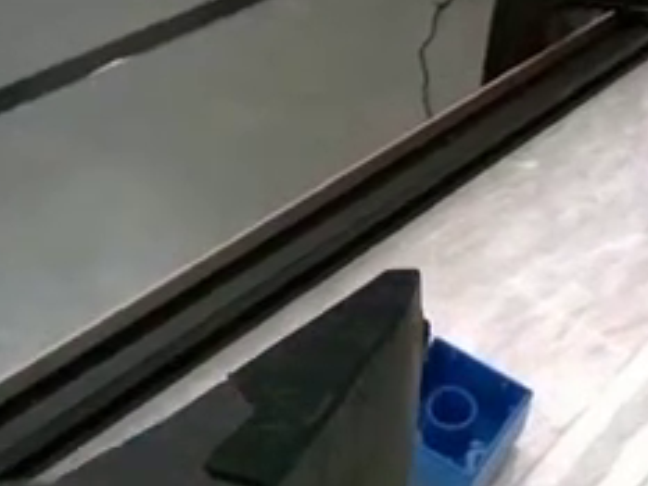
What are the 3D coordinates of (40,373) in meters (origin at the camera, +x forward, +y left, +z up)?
(0.264, 0.075, -0.034)

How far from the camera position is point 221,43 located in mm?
1905

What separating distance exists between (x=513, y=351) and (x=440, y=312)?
0.027 meters

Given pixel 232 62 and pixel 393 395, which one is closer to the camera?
pixel 393 395

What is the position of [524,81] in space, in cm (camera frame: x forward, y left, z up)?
(35.4, -8.1, 6.5)

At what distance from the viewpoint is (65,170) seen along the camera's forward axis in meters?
1.642

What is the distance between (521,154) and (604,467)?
5.33 inches

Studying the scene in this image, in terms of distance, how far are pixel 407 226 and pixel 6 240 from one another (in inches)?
51.87

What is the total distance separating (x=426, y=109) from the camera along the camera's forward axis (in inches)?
68.50

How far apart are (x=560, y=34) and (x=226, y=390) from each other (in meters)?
0.359

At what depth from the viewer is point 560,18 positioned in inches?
15.62

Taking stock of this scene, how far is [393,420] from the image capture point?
0.300ft

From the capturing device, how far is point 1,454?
252 millimetres

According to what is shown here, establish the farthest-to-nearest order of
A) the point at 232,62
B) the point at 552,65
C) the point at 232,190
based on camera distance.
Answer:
the point at 232,62 > the point at 232,190 > the point at 552,65

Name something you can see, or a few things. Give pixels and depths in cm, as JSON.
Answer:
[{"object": "small blue block", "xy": [465, 426], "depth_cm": 24.1}]

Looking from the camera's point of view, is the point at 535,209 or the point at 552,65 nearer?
the point at 535,209

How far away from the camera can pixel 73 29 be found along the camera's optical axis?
1940 millimetres

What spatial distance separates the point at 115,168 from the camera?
1.644 meters
